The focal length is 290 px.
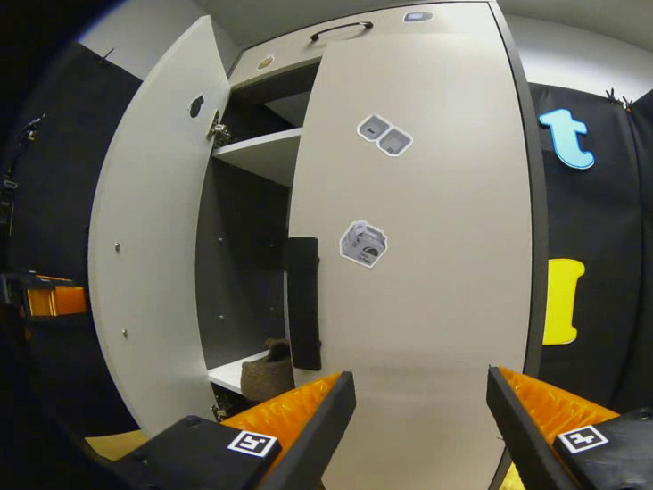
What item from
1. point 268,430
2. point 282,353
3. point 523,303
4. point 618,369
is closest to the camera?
point 268,430

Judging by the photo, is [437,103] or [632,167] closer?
[437,103]

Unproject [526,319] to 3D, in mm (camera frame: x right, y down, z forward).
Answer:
(179, 82, 203)

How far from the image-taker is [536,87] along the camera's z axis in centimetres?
71.3

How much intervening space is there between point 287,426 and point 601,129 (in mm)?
1248

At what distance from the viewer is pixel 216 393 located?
44.5 centimetres

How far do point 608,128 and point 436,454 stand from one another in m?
1.256

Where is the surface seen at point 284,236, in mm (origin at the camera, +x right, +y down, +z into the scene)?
(-109, -25, 713)

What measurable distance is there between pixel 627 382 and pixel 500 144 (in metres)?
1.126

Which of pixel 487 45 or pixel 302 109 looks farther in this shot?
pixel 302 109

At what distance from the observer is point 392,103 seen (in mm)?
275

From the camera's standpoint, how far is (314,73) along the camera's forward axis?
430 mm

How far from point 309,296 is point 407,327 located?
0.101m

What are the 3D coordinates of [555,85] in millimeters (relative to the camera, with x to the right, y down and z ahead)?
(855, -781, 691)

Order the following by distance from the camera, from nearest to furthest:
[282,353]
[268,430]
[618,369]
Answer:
[268,430]
[282,353]
[618,369]

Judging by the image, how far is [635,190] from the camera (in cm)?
51.4

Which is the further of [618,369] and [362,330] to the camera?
[618,369]

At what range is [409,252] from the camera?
0.839 ft

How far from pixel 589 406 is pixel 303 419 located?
116mm

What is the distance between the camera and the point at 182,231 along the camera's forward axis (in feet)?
1.424

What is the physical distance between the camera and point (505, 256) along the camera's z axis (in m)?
0.217

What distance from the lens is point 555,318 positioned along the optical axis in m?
0.669

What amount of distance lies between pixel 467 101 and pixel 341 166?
0.160 meters
